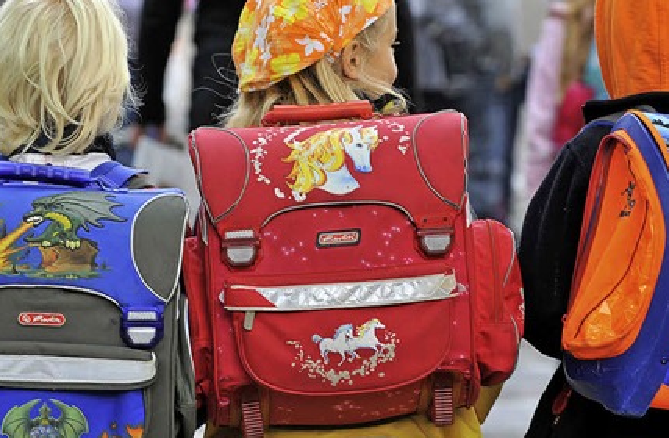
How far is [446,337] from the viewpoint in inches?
270

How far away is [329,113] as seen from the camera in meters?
7.15

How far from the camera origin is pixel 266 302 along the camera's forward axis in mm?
6734

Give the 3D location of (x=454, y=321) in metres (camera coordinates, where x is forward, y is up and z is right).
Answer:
(6.88, -0.19, 0.22)

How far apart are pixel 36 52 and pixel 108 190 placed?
1.16ft

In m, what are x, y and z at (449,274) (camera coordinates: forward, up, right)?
(6.86, -0.10, 0.21)

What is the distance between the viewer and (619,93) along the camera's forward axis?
7469 mm

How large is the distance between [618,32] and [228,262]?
1.12 m

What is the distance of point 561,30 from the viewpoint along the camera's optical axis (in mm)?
15529

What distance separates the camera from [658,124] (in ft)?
22.5

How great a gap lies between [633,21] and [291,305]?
3.49 feet

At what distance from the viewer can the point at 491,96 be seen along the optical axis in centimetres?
2143

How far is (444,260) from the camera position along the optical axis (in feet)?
22.5

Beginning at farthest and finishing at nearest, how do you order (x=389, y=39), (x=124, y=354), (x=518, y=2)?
(x=518, y=2) → (x=389, y=39) → (x=124, y=354)

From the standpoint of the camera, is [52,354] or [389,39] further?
[389,39]

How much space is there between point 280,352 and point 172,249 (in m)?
0.33

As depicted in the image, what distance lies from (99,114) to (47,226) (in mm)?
475

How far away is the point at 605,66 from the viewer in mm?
7568

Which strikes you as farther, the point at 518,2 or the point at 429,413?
the point at 518,2

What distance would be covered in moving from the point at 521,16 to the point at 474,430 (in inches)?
577

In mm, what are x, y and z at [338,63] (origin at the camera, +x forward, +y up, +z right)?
(7512, 318, 8)

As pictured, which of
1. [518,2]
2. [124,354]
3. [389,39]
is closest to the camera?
[124,354]

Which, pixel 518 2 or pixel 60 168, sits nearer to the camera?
pixel 60 168
